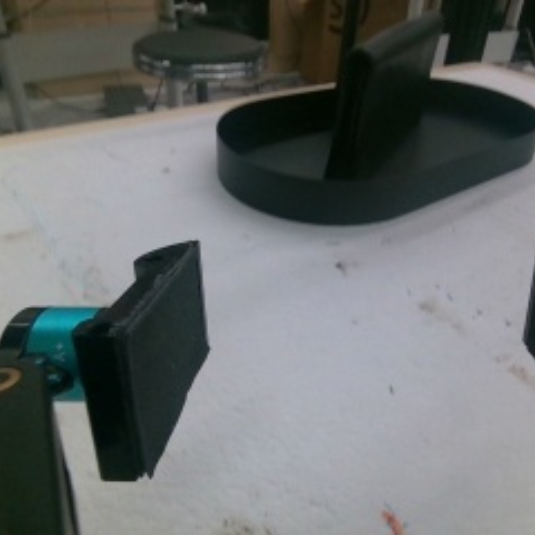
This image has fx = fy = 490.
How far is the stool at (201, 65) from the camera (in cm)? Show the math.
Actual span ≈ 26.0 cm
Opposite edges: (144, 71), (259, 60)
Apparent span = √((259 - 144)² + (71 - 60)²) = 116 px
Distance from the camera = focal length · actual span / apparent span = 490 · 26.0 / 116 = 109.8 cm
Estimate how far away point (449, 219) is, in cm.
31.1
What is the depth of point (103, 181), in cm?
31.5
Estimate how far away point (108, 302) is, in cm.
22.1
